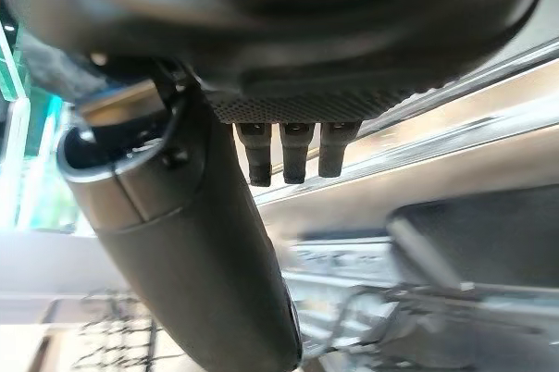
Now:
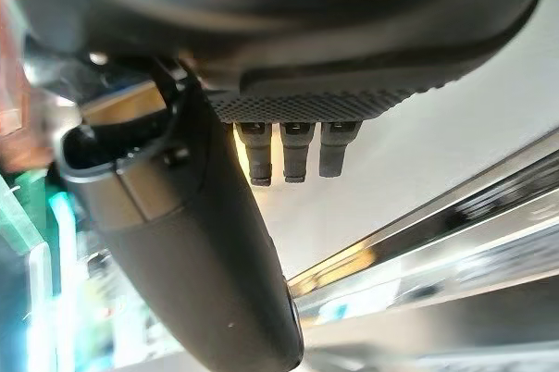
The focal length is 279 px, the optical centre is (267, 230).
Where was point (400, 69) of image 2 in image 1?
on the gripper
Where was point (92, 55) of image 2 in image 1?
on the gripper
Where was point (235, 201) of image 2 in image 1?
on the gripper
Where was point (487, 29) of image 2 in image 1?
on the gripper
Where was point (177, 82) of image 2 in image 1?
on the gripper
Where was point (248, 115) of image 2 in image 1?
on the gripper
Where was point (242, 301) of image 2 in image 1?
on the gripper
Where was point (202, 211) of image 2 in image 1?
on the gripper
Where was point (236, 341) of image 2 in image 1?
on the gripper
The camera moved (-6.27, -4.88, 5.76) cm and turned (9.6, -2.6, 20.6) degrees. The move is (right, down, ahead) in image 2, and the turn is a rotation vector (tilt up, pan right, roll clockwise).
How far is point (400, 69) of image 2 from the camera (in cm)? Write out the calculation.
In image 1: it moves with the camera, so can't triangulate
Estimated depth ~ 5.2 cm
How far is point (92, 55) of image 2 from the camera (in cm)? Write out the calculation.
In image 1: it moves with the camera, so can't triangulate
Estimated depth ~ 4.5 cm
